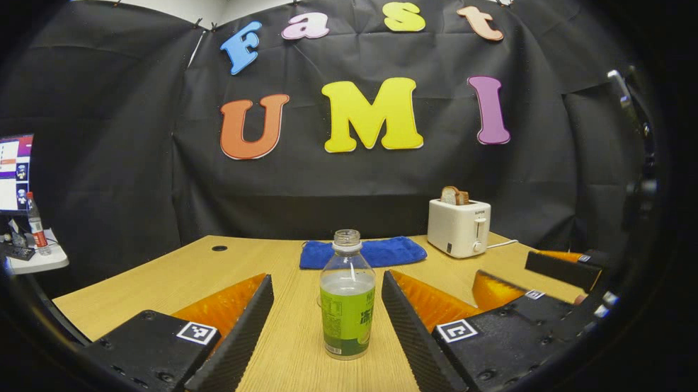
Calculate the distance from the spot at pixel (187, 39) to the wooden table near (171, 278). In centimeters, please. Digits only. 131.3
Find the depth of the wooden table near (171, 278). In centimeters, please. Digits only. 37.0
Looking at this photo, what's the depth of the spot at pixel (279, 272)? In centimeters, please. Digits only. 50.1
